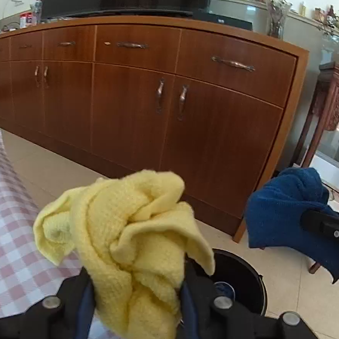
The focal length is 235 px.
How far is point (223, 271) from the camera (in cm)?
56.4
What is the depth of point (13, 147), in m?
1.36
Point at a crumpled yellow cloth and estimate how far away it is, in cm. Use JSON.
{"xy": [131, 241], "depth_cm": 9.3}
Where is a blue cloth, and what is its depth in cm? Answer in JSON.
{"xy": [281, 217], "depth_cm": 15.6}
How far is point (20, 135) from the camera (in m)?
1.47
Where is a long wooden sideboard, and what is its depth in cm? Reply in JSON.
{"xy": [143, 98], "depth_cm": 84.2}
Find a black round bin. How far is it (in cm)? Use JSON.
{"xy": [239, 279], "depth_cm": 53.4}
